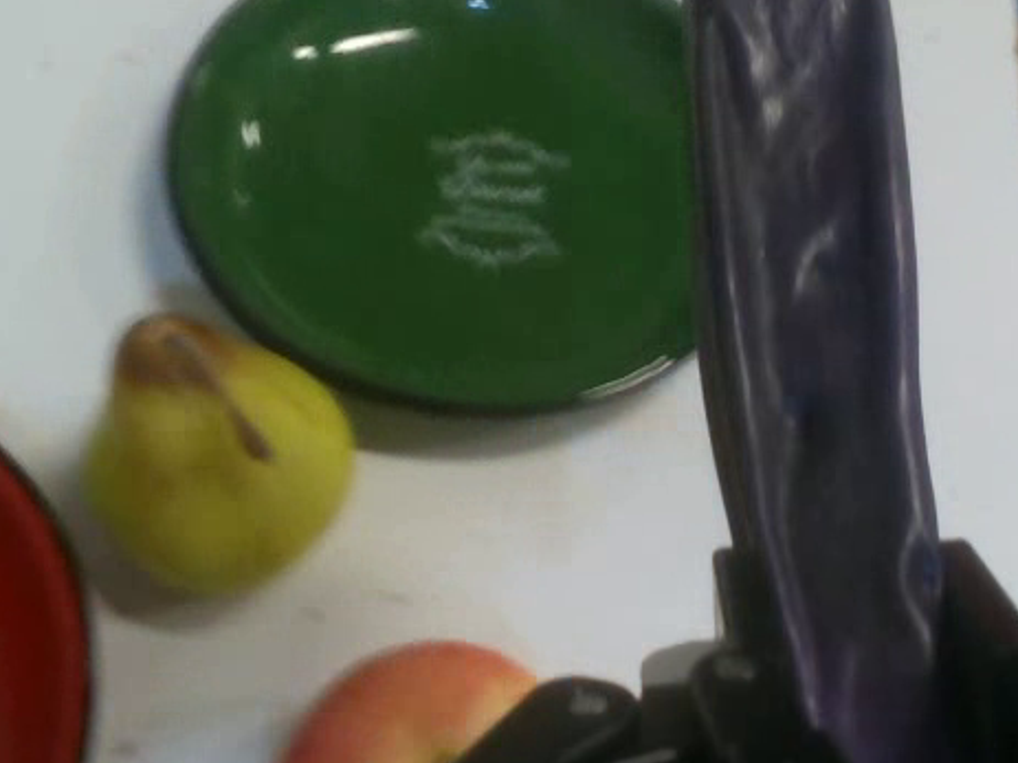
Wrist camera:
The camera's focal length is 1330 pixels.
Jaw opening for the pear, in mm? 72
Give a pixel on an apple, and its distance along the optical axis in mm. (379, 757), 333 mm
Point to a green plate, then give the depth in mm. (341, 113), 511 mm
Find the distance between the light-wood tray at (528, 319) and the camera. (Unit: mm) Can't see any light-wood tray
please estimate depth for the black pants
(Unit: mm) Not found
